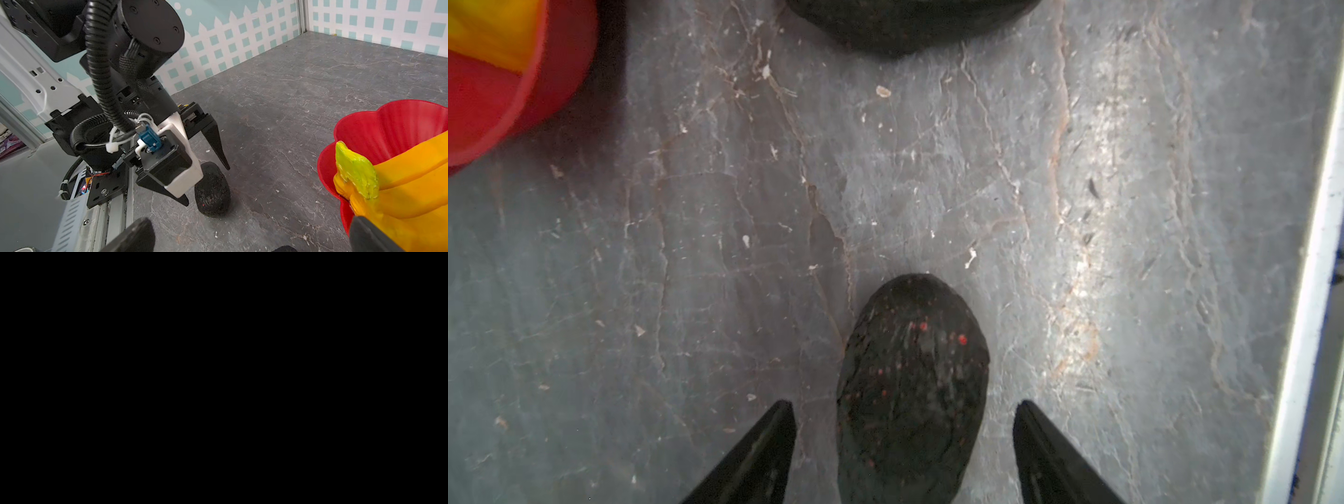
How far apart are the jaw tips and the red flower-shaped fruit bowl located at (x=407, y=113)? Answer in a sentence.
It measures 32.4 cm.
